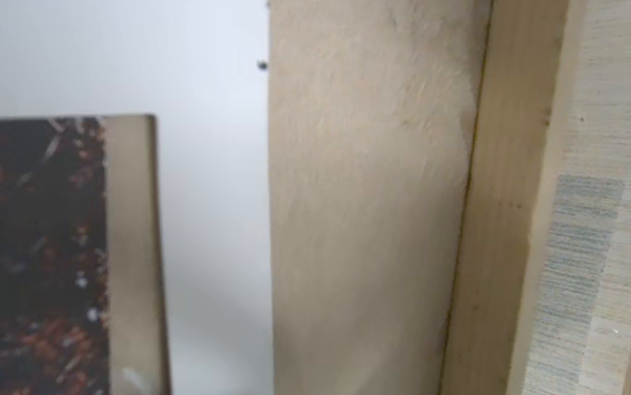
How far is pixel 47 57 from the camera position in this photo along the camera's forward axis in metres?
0.06

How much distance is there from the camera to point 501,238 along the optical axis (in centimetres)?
14.3

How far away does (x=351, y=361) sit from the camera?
0.12 metres

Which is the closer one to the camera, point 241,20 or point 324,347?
point 241,20

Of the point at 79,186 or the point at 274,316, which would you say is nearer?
the point at 79,186

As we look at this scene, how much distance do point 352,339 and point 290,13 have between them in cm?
6.9

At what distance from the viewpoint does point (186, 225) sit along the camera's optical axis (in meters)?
0.08

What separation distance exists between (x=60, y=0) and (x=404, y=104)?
79 mm

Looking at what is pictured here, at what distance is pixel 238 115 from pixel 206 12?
0.02 meters

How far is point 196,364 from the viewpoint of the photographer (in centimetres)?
8.5

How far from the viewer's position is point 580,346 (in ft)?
0.93

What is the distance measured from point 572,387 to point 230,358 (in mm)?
263

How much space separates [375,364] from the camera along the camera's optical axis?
0.13 metres

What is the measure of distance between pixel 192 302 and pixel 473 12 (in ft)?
0.34

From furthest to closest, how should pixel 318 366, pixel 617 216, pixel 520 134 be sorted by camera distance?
pixel 617 216
pixel 520 134
pixel 318 366

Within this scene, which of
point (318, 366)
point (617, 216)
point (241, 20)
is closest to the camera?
point (241, 20)

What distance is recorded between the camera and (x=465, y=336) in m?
0.15

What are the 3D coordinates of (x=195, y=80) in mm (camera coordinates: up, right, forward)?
(16, -19, 78)

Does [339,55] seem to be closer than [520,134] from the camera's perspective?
Yes

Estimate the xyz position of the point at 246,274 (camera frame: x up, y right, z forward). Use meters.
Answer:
(-0.013, -0.013, 0.092)

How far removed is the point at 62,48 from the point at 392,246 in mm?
86

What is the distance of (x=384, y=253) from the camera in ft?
0.41

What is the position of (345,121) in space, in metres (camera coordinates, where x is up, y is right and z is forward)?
(0.014, 0.005, 0.107)
